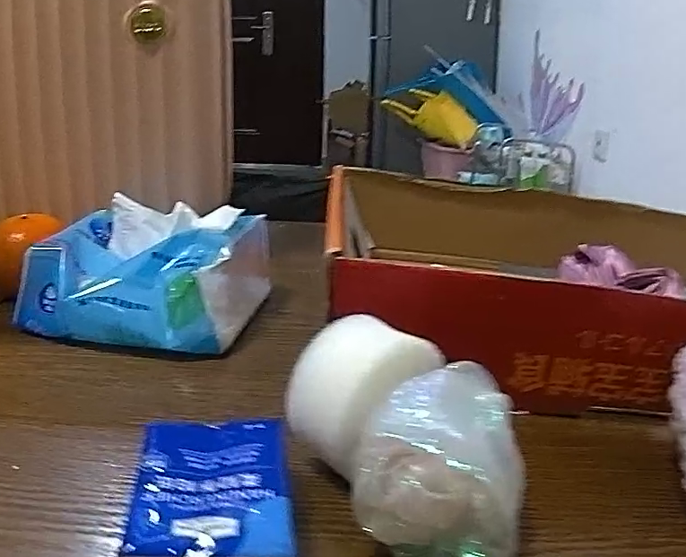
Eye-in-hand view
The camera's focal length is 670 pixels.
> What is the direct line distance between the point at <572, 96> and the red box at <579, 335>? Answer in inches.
77.7 inches
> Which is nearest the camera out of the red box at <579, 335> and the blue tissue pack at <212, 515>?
the blue tissue pack
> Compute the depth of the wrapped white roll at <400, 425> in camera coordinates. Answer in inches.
8.1 inches
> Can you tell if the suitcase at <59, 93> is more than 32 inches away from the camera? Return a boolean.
false
